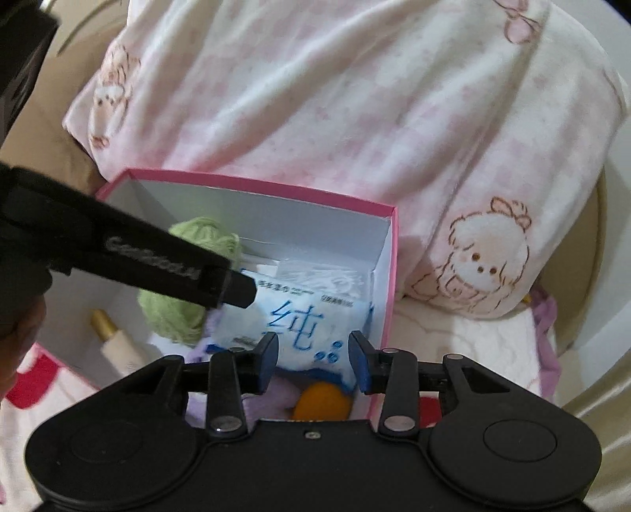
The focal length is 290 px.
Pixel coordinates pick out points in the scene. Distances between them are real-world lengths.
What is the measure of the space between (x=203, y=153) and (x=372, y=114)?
7.00 inches

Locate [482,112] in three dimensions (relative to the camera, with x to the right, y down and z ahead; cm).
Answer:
(14.3, -13.5, 18.8)

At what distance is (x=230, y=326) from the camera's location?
0.225 metres

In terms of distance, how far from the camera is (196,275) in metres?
0.097

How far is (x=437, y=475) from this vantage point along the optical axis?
0.041 metres

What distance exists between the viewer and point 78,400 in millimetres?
208

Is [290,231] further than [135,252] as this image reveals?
Yes

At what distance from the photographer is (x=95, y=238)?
0.199ft

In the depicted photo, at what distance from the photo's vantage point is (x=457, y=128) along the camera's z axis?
20.2 centimetres

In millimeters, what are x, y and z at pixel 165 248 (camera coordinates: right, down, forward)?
(-44, -7, 81)

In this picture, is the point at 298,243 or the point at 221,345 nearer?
the point at 221,345

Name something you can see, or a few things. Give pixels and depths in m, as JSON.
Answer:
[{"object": "gold cap", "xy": [104, 324], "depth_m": 0.239}, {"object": "box", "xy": [256, 183], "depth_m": 0.247}, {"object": "yarn ball", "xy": [174, 319], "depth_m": 0.218}]

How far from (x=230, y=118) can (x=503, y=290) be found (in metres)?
0.326

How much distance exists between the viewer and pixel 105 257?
65 millimetres

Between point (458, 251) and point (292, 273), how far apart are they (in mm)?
162

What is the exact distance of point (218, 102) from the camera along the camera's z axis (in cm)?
25.4

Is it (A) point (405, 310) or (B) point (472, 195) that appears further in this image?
(A) point (405, 310)

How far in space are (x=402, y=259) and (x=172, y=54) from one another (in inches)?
12.72
